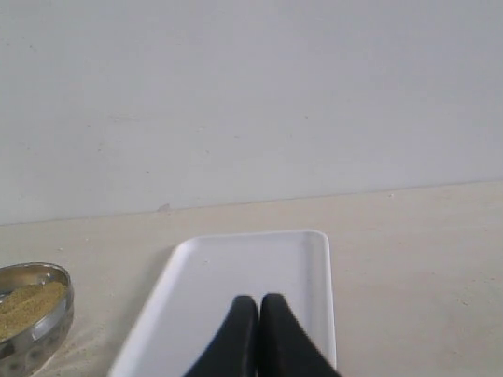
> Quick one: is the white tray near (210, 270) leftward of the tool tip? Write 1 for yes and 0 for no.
1
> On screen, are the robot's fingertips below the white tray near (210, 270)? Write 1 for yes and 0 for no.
1.
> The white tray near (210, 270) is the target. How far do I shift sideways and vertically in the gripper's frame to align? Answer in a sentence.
Move the gripper 2.2 inches left and 7.6 inches down.
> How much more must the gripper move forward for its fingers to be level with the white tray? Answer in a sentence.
The white tray is 15.2 inches ahead.
